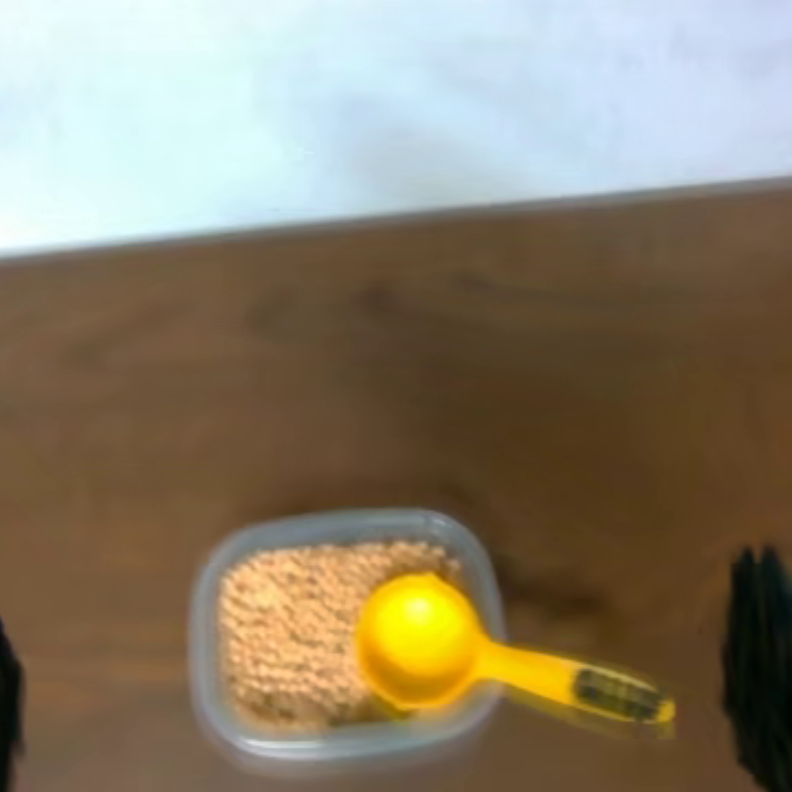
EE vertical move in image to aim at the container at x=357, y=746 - Down.
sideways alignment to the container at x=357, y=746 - 0.006 meters to the right.
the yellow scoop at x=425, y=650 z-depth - 0.376 meters.
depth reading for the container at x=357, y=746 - 0.341 meters.
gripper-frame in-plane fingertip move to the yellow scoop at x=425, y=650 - 0.042 meters to the right / 0.209 meters down.
